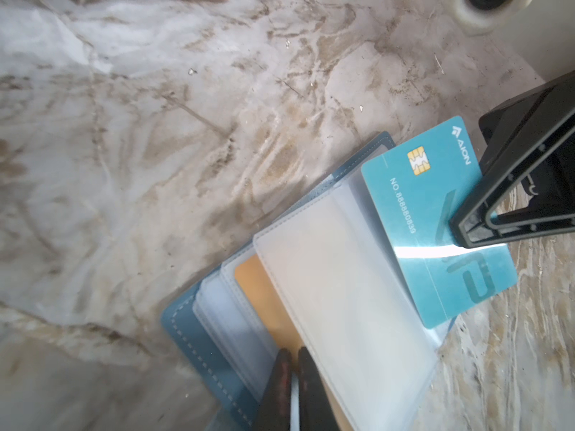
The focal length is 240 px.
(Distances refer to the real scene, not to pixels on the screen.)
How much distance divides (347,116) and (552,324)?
0.692 feet

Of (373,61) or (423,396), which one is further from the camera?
(373,61)

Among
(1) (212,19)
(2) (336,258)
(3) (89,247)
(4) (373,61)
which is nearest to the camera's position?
(3) (89,247)

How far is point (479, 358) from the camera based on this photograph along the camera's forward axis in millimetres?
141

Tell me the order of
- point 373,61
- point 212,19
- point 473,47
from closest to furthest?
point 212,19
point 373,61
point 473,47

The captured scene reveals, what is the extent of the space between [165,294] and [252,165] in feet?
0.217

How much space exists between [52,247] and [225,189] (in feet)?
0.212

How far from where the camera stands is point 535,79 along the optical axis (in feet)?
0.908

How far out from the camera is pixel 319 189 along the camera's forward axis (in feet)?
0.421

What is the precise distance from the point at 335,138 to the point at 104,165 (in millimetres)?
115

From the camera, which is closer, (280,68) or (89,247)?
(89,247)

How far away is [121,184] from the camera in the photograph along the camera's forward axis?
101mm

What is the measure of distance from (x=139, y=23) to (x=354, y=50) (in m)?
0.132

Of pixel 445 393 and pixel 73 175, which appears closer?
pixel 73 175

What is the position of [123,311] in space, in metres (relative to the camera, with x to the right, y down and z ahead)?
(-0.060, 0.033, 0.089)

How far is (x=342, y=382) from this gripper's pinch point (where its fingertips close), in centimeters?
2.4

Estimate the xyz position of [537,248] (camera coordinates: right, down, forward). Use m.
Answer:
(0.206, 0.026, 0.193)

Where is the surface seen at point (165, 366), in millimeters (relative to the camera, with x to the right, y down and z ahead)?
(-45, 52, 89)

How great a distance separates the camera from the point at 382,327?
0.371ft

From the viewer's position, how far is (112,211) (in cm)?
9.7

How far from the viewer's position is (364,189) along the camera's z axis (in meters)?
0.135

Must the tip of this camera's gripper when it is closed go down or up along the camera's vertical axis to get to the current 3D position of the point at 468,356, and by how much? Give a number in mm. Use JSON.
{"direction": "down", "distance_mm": 24}

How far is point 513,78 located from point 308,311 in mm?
326

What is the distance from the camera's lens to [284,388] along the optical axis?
0.071m

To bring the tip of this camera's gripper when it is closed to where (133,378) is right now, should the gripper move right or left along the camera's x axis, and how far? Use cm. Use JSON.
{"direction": "left", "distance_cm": 5.6}

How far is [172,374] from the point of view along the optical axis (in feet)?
0.292

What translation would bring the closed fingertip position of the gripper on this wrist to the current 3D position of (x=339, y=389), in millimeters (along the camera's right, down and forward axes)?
(19, 11, 4)
